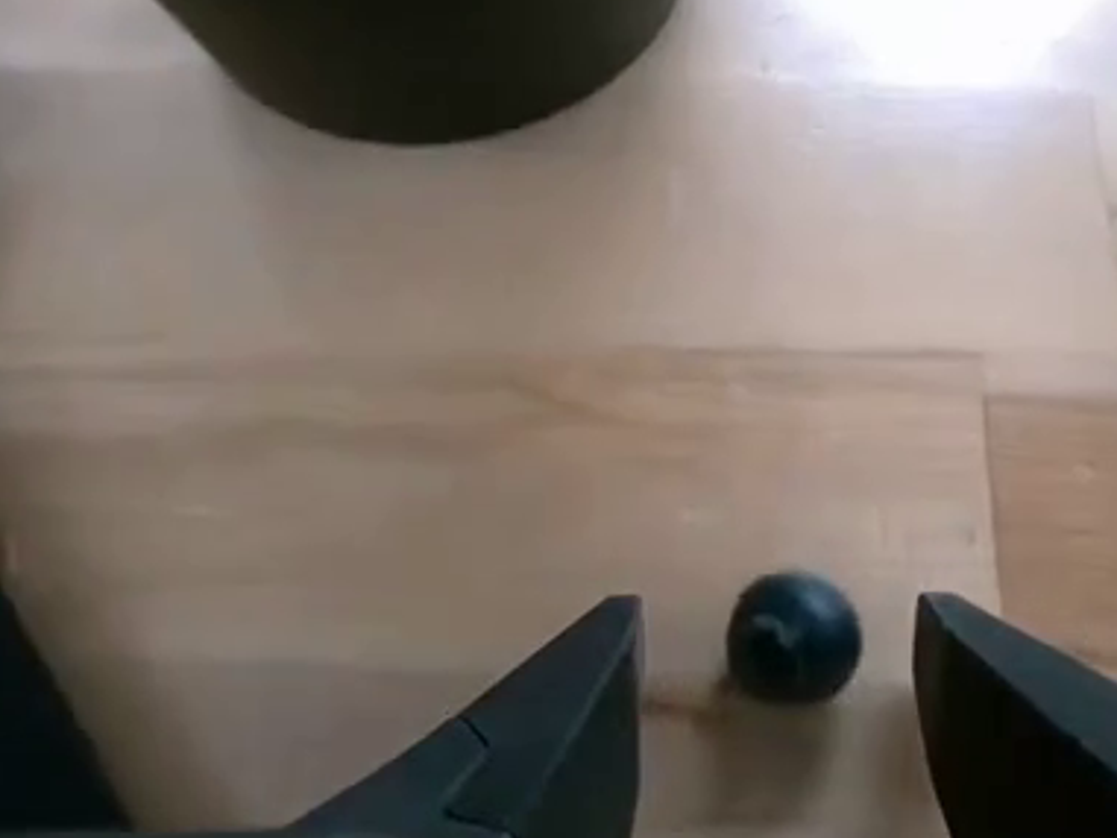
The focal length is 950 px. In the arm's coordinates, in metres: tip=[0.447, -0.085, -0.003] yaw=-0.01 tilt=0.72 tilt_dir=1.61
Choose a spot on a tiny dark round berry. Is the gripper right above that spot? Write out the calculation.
Tiny dark round berry: pixel (790, 634)
Where the gripper would land: (792, 632)
Offset right in the image ~ 0.000 m
Offset up in the image ~ -0.001 m
Image right, in the arm's axes = (cos(yaw), sin(yaw)) = (cos(-0.01), sin(-0.01)) = (1.000, -0.010)
Image up, in the arm's axes = (-sin(yaw), cos(yaw)) = (0.010, 1.000)
Move = offset right * image right + offset up * image up = 0.000 * (1.000, -0.010) + (-0.001) * (0.010, 1.000) = (0.000, -0.001) m
New position = tip + move = (0.447, -0.085) + (0.000, -0.001) = (0.447, -0.086) m
Length of the move = sqrt(0.000**2 + (-0.001)**2) = 0.001 m
Lined up (within 0.02 m)? 0.001 < 0.02, so yes
